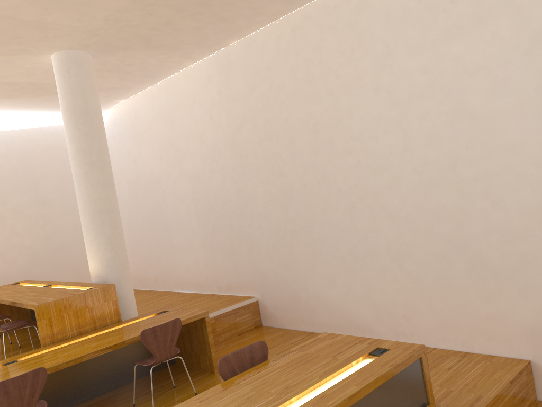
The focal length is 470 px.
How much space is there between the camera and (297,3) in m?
4.67

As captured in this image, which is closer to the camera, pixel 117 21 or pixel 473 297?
pixel 473 297

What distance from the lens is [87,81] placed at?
520 cm

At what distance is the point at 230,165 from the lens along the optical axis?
19.6 feet

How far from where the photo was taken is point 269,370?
8.75ft

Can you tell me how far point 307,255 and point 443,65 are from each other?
2405mm

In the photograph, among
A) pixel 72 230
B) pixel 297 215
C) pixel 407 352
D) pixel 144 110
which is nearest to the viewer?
pixel 407 352

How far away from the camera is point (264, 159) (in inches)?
216

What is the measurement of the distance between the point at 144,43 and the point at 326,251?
10.1 feet

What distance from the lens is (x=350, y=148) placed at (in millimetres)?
4568

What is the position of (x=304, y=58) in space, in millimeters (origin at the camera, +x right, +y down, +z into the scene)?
(346, -1492, 4837)

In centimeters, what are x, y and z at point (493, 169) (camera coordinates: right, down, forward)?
(172, -26, 362)

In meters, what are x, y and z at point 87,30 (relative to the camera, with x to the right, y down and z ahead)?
(-1.85, -1.74, 4.74)

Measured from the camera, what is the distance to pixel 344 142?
4.61m

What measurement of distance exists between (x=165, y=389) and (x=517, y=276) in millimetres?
3160

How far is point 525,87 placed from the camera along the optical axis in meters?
3.38

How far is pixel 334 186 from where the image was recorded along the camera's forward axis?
4.78 meters

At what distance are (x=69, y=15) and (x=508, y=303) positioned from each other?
455cm

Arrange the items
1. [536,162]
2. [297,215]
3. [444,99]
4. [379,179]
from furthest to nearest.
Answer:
[297,215] → [379,179] → [444,99] → [536,162]

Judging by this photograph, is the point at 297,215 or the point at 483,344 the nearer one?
the point at 483,344

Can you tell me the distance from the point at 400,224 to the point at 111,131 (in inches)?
230

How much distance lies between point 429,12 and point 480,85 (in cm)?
75

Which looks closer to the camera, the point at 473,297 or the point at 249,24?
the point at 473,297
